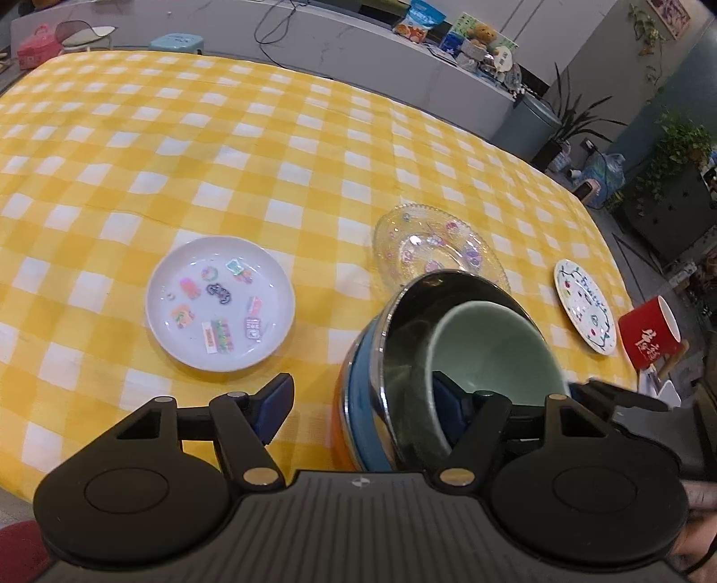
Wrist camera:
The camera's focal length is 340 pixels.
<question>Need depth of pixel (206, 173) from the camera. Tell me briefly.</question>
<answer>About 25.7 cm.</answer>
<question>Need depth of pixel (460, 328) from the camera. Tell me briefly.</question>
<answer>Roughly 15.1 cm from the viewpoint.</answer>
<question>Is it the case that the white sticker plate near (219, 304) is closer to the camera than the grey counter near (358, 41)?</question>
<answer>yes</answer>
